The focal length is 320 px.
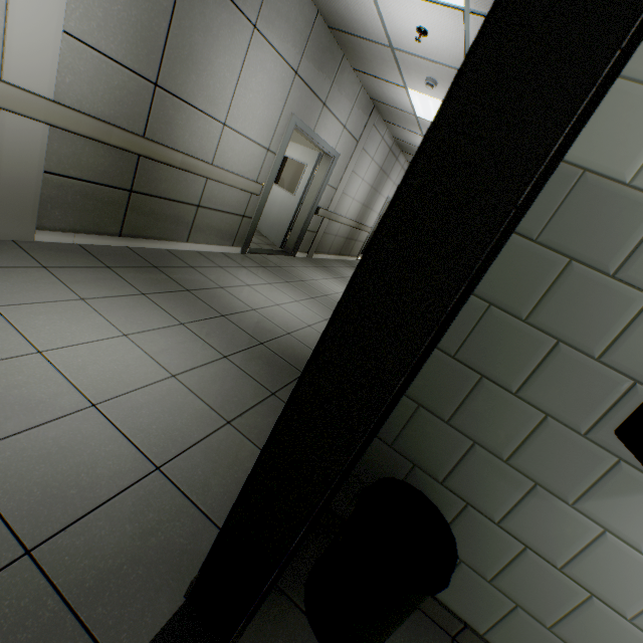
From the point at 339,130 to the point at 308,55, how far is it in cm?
161

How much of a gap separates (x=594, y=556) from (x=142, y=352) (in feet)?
8.27

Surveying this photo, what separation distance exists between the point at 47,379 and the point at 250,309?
79.9 inches

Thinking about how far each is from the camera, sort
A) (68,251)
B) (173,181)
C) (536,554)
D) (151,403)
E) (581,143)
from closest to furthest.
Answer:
1. (581,143)
2. (536,554)
3. (151,403)
4. (68,251)
5. (173,181)

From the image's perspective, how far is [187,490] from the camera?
58.8 inches

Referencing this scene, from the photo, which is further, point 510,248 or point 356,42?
point 356,42

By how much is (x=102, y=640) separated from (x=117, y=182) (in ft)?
11.3

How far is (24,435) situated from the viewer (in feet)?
4.56

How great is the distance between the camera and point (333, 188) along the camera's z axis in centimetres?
680

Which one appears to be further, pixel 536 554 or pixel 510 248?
pixel 536 554

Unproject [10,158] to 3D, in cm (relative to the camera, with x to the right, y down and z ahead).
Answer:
(-231, -121, 239)

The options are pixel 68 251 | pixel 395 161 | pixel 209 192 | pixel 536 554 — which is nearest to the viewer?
pixel 536 554

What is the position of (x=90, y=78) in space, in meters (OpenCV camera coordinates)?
(-1.83, -1.92, 2.55)

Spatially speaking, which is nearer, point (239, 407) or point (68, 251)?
point (239, 407)

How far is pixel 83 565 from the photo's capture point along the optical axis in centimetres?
111

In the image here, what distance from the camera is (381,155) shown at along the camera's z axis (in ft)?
26.0

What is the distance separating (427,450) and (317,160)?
6148 millimetres

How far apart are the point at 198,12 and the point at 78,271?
8.43 feet

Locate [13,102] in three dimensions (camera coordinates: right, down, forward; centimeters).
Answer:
(-213, -151, 223)

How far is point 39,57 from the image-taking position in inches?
87.9

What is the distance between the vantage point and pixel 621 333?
105 centimetres

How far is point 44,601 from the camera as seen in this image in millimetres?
997

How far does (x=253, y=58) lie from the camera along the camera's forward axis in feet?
11.9
